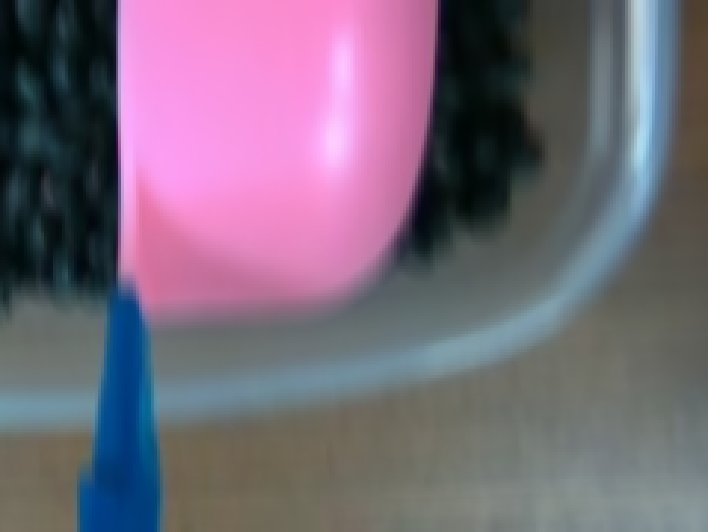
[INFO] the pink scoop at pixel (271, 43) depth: 0.111 m.
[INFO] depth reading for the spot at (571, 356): 0.265 m.
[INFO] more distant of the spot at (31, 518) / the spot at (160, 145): The spot at (31, 518).
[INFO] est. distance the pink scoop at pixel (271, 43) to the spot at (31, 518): 0.178 m.
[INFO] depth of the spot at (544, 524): 0.275 m.
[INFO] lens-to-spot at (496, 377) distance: 0.263 m.
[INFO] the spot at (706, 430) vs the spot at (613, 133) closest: The spot at (613, 133).
